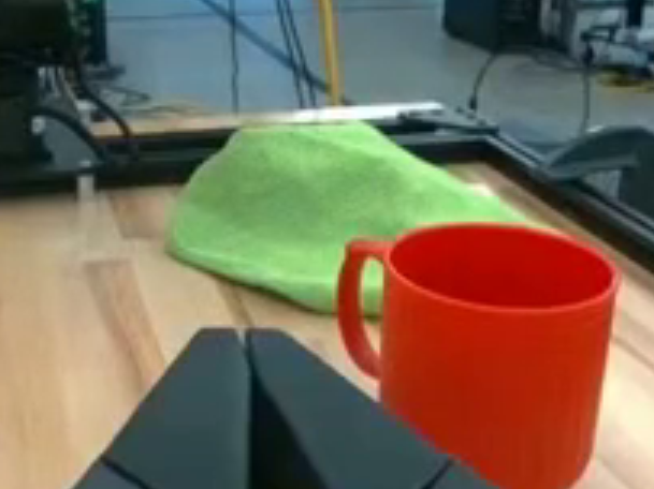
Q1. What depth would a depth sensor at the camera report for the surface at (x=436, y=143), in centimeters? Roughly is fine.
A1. 84

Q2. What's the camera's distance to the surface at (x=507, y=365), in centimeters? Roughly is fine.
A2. 39

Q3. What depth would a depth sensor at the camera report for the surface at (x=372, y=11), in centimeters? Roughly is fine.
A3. 513

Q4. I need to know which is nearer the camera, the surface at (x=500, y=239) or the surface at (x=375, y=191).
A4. surface at (x=500, y=239)

